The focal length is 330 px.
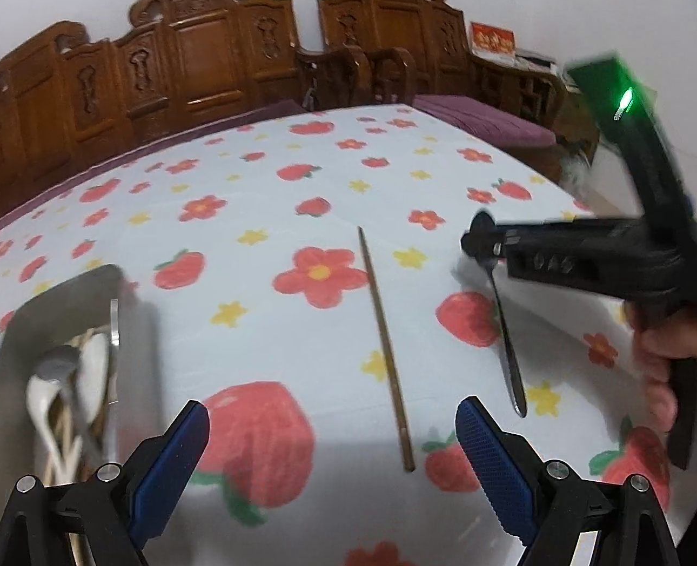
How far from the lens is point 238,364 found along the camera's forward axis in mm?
196

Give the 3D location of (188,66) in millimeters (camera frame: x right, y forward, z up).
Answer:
(-563, 917, 808)

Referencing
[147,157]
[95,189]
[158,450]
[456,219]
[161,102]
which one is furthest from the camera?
[161,102]

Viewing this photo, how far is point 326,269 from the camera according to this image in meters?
0.259

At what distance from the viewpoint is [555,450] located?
14.8 centimetres

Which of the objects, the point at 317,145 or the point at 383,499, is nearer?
the point at 383,499

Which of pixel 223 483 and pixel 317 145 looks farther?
pixel 317 145

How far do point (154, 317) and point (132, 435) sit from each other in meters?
0.127

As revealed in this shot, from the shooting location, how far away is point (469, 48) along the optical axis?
1.218 m

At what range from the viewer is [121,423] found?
0.112 m

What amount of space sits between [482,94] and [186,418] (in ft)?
5.348

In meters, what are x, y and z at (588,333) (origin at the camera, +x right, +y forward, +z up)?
(0.189, 0.209, -0.035)

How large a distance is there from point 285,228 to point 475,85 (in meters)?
1.466

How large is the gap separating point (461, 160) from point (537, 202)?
0.422ft

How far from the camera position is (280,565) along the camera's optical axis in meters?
0.111

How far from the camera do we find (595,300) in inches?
9.24

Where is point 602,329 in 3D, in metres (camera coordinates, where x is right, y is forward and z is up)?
(0.208, 0.211, -0.032)

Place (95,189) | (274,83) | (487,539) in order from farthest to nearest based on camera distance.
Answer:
(274,83), (95,189), (487,539)

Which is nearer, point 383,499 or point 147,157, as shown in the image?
point 383,499

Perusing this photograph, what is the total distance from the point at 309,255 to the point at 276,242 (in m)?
0.036

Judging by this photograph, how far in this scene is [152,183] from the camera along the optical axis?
1.353ft

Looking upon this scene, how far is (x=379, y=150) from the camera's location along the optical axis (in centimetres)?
44.5

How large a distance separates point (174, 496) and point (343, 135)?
524 millimetres
